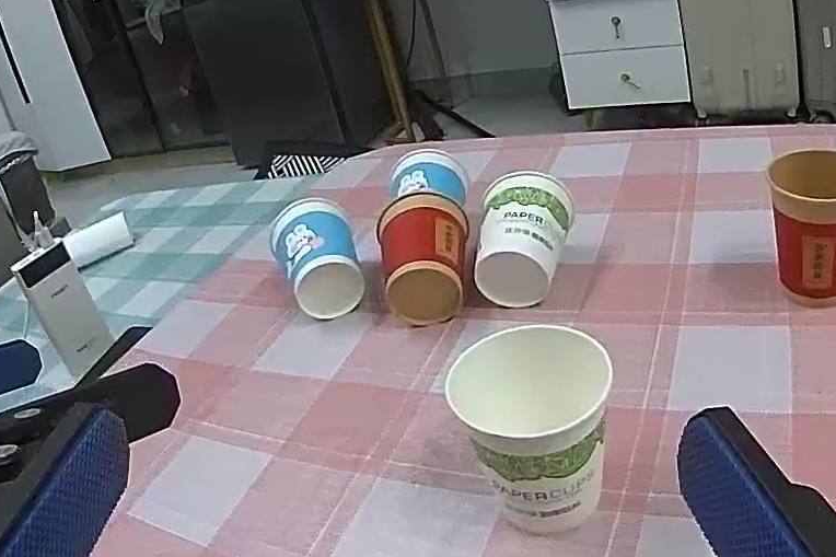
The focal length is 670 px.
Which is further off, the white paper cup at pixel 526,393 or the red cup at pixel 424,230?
The red cup is farther.
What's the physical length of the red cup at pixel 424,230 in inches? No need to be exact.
It's about 4 in long.
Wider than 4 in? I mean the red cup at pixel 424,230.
no
